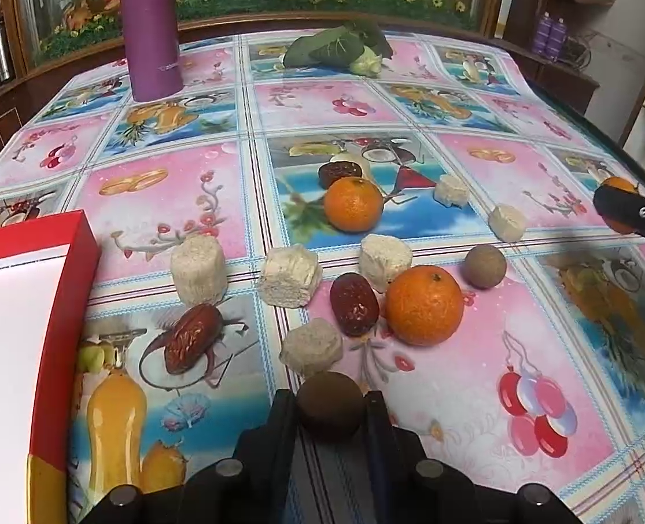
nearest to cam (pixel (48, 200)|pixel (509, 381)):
Pixel (509, 381)
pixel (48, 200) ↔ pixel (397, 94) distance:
36.0 centimetres
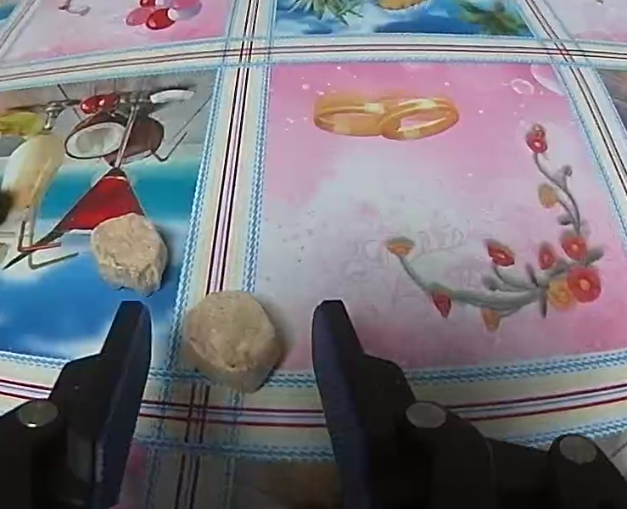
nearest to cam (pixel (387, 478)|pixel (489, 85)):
Pixel (387, 478)
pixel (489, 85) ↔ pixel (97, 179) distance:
15.7 centimetres
